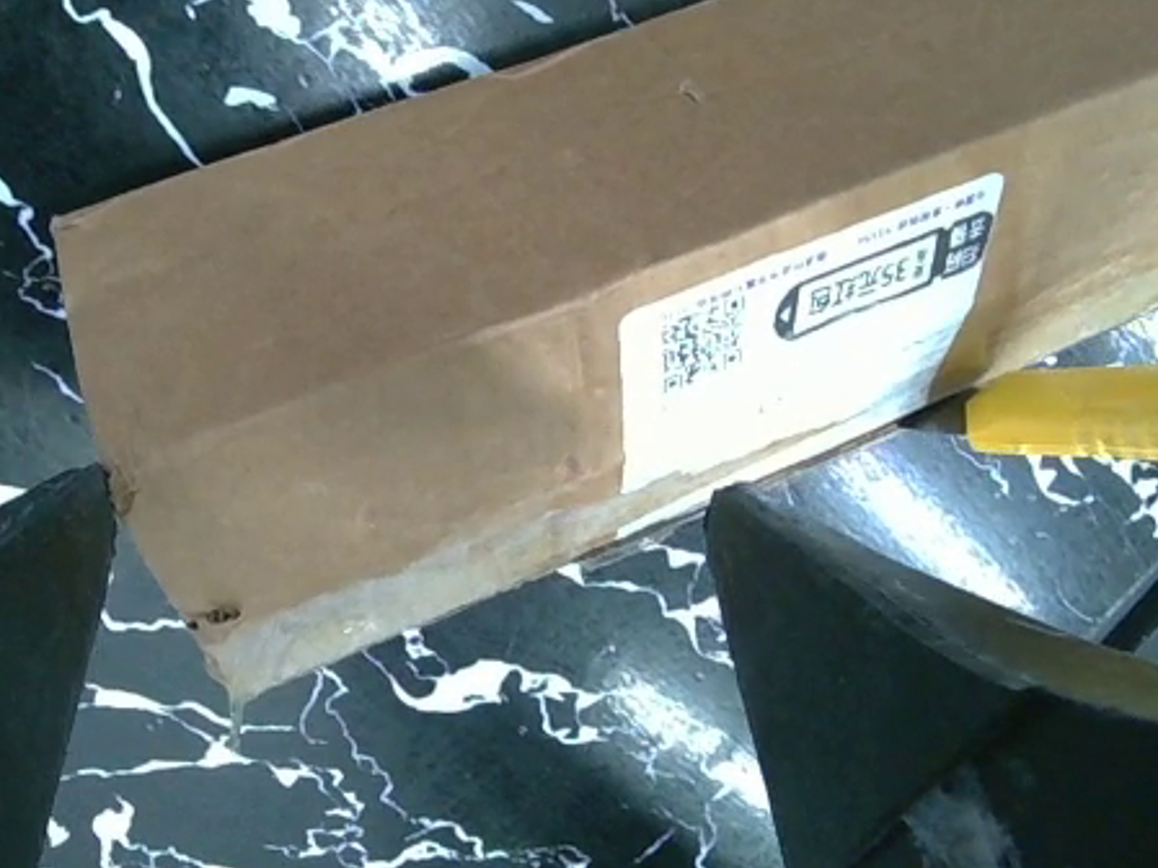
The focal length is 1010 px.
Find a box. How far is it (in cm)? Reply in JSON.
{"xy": [407, 350], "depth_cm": 15.1}
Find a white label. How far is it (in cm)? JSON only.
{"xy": [836, 329], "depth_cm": 18.4}
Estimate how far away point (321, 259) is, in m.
0.17
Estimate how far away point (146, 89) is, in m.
0.22
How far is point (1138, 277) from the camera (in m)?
0.21
